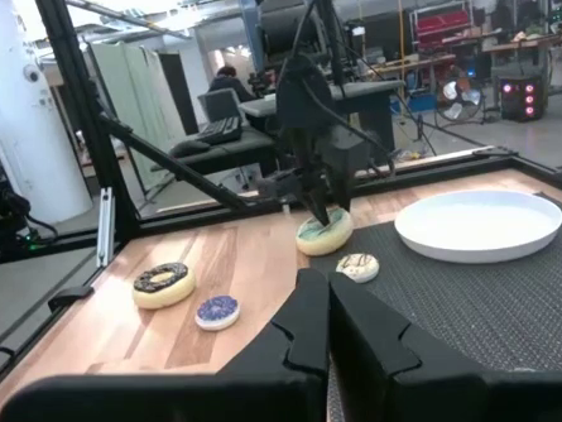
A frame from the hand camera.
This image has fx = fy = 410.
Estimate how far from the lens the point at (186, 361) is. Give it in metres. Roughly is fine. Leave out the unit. 0.39
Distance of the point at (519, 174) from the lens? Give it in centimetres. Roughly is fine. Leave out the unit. 69
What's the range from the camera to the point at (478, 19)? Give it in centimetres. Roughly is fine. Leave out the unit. 358
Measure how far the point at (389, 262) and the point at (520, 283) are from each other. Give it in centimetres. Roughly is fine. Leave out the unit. 14
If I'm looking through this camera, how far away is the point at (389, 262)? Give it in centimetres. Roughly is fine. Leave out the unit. 49
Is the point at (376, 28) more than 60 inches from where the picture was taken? yes
